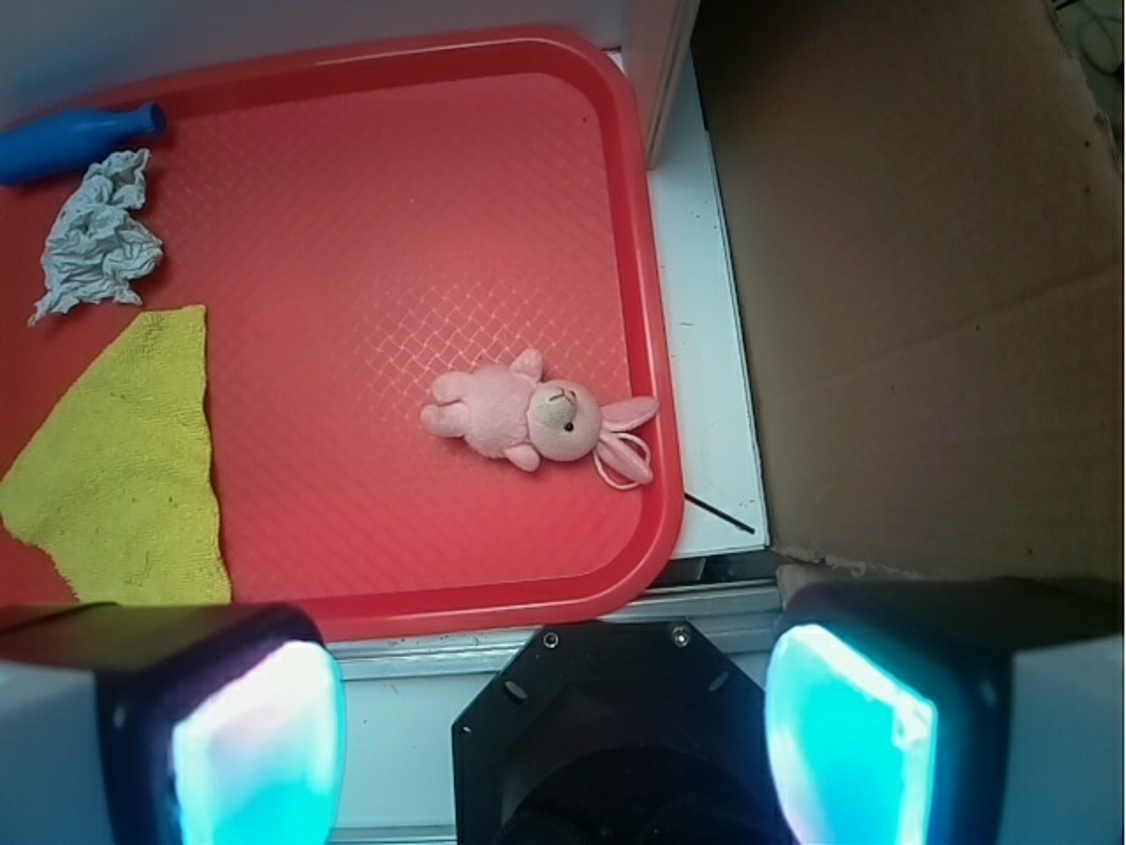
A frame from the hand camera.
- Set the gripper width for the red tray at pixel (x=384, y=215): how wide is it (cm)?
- Around 23.7 cm, I'd say.
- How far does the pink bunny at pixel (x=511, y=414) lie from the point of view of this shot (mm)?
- Close to 264 mm.
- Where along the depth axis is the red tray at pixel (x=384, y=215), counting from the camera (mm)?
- I'd estimate 307 mm.
